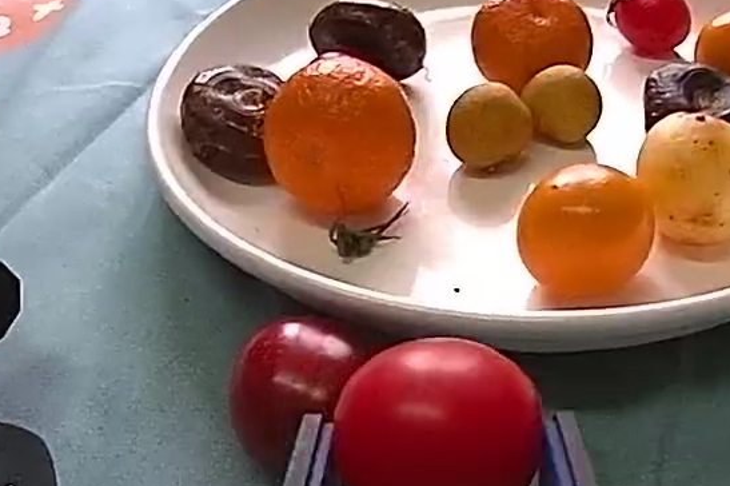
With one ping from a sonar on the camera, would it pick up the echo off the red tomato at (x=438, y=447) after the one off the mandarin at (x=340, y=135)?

no

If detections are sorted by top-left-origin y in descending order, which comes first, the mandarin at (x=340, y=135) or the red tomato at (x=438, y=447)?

the red tomato

